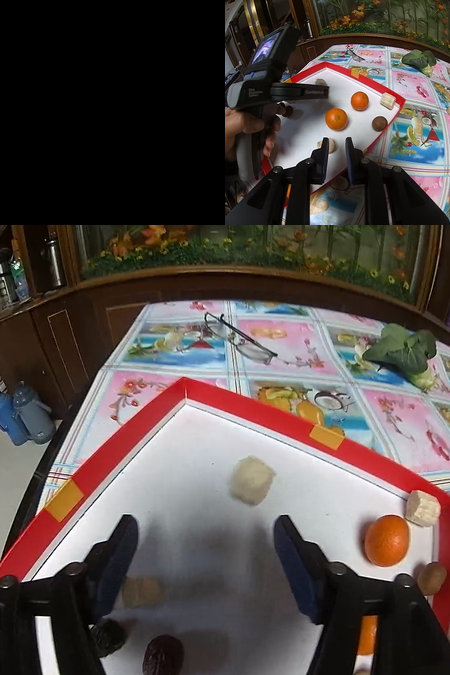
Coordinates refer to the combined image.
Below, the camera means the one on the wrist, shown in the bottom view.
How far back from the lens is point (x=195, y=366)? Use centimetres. 26.3 centimetres.
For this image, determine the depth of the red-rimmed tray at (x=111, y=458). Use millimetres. 148 millimetres.
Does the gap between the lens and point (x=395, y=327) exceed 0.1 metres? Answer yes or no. Yes.
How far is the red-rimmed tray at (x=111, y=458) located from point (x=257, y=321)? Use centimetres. 29.1 centimetres.
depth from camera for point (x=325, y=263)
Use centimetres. 81.5 centimetres.
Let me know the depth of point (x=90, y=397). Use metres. 0.207 metres.
